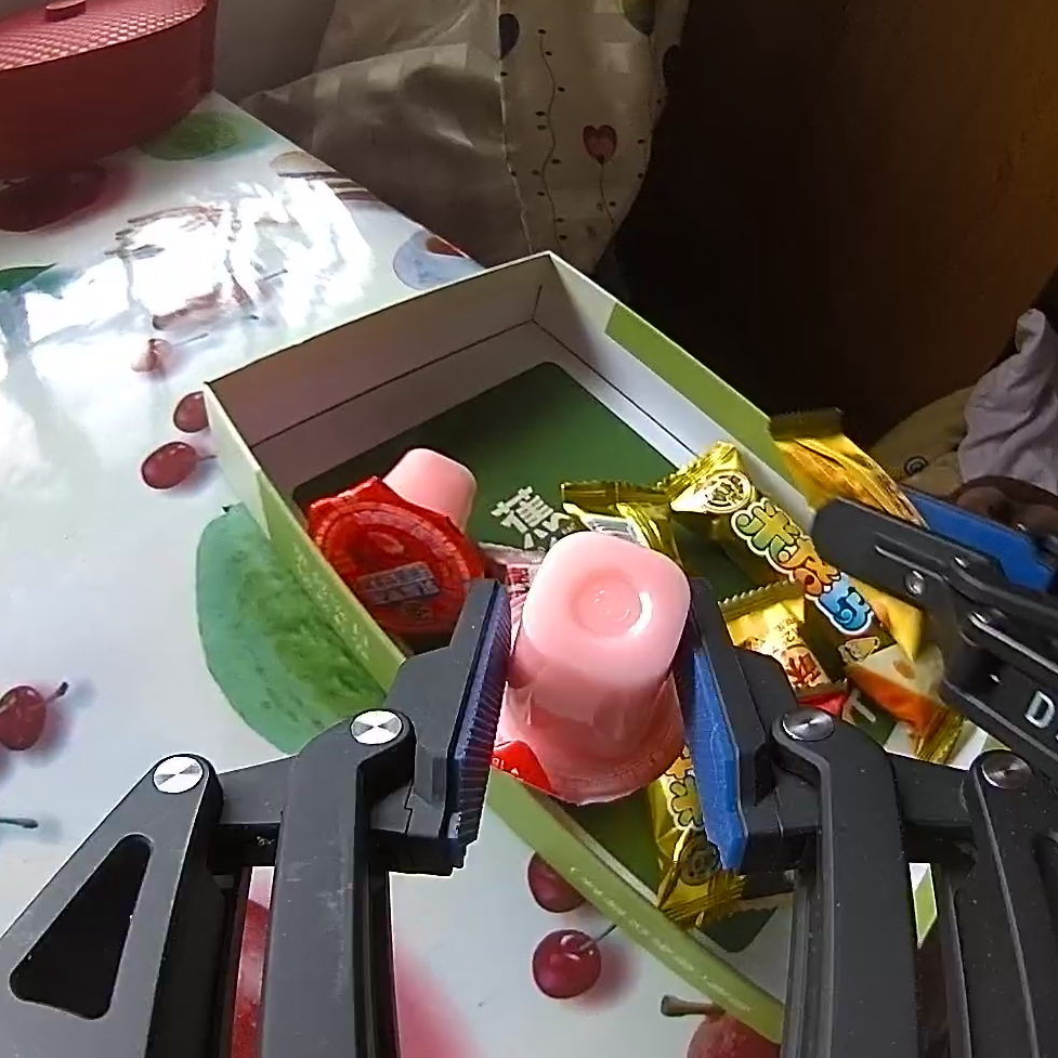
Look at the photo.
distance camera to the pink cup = 9.4 centimeters
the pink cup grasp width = 2.5 centimeters
